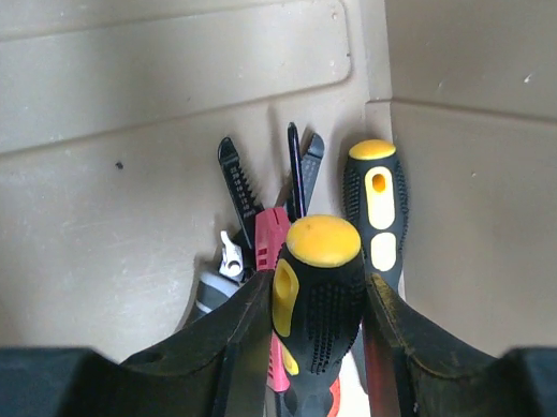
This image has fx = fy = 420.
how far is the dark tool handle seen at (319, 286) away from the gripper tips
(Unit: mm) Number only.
35

